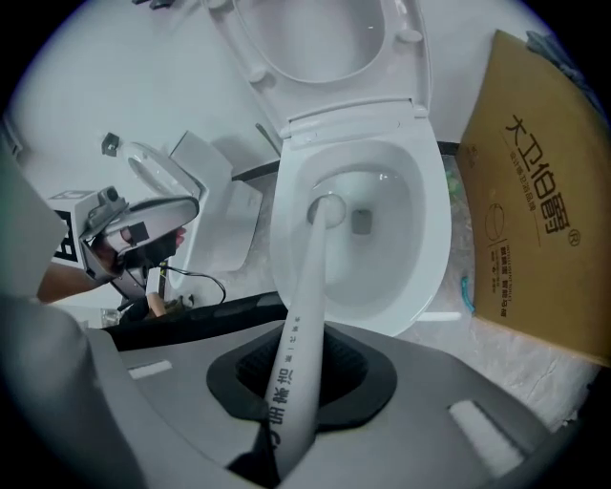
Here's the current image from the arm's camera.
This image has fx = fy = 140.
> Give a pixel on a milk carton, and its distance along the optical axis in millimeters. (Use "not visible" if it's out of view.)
not visible
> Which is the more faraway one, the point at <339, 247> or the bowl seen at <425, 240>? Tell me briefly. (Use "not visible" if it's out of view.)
The point at <339, 247> is further.
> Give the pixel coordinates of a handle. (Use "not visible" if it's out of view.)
<305, 307>
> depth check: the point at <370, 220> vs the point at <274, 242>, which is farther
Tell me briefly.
The point at <370, 220>, I'd say.
